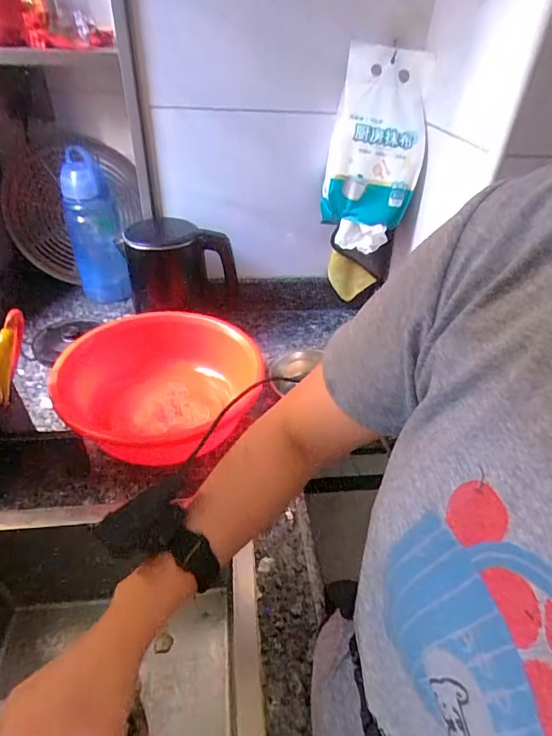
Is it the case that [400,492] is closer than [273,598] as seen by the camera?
Yes

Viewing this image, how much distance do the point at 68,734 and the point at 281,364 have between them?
1.884ft

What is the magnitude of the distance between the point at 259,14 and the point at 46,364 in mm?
643

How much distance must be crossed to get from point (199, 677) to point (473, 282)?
0.65 metres

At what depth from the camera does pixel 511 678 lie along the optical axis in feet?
0.53

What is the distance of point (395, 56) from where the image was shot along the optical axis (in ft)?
2.22

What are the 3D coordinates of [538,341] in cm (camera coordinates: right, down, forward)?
(11.1, -1.1, 18.0)

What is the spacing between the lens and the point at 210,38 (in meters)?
0.42

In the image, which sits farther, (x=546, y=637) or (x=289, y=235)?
(x=289, y=235)

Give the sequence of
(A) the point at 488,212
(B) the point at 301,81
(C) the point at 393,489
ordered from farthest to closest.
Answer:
(B) the point at 301,81 > (C) the point at 393,489 > (A) the point at 488,212

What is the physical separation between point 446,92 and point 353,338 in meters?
0.59

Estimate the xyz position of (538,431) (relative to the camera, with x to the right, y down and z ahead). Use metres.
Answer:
(0.106, 0.026, 0.172)

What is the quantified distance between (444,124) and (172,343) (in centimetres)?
58.0

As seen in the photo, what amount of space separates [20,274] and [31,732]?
0.91 meters

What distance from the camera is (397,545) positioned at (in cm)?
22.8

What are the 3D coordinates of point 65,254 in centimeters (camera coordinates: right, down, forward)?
(-47.8, -25.8, 96.4)

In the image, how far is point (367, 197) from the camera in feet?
2.37

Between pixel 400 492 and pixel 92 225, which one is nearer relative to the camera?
pixel 400 492

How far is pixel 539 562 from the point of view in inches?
6.26

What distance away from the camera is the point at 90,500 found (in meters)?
0.59

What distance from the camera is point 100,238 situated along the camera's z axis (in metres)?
0.94

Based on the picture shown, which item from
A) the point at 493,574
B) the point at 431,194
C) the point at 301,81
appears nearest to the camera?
the point at 493,574

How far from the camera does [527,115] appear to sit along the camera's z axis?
1.686ft
